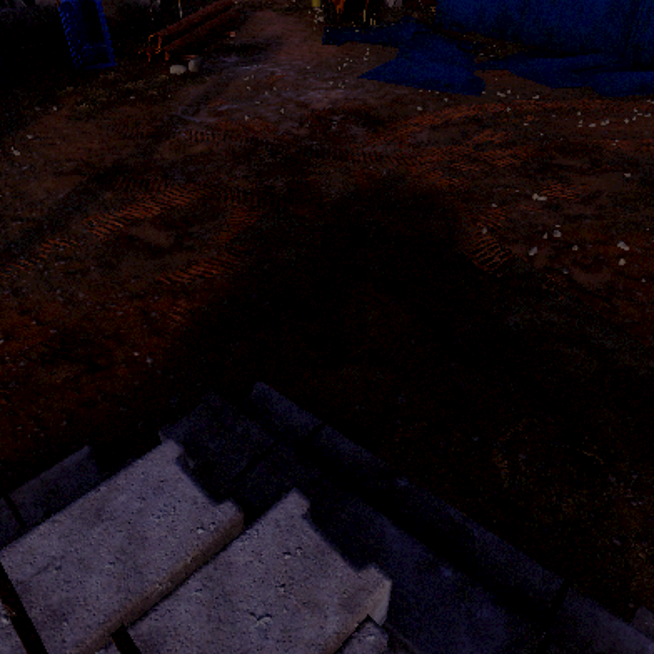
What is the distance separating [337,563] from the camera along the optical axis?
2.20 metres

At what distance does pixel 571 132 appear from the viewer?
44.1 feet

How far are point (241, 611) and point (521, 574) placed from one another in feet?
9.06

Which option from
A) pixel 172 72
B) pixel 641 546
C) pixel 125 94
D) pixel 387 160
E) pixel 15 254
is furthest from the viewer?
pixel 172 72

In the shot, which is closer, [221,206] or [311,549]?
[311,549]

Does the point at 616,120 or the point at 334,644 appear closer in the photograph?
the point at 334,644

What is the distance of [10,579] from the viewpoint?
2163 mm

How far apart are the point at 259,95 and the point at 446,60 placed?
6646 mm

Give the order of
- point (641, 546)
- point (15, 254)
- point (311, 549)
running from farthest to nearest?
1. point (15, 254)
2. point (641, 546)
3. point (311, 549)

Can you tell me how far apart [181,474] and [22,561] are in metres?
0.69

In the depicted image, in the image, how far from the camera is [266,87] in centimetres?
1655

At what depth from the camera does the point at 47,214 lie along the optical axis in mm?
10459

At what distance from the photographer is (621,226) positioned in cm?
997

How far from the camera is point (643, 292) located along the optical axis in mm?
8435

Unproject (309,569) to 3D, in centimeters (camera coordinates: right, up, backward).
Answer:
(-7, -97, -218)

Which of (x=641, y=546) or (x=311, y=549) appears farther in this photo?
(x=641, y=546)

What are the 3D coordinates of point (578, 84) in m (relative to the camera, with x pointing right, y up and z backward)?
(7.53, 7.32, -15.80)

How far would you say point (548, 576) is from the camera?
4026 mm

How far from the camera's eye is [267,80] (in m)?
16.9

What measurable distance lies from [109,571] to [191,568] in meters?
0.32

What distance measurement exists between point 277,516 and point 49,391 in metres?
5.72

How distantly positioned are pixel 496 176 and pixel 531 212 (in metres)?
1.64

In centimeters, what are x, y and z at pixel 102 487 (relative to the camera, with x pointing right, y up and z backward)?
(-103, -73, -247)
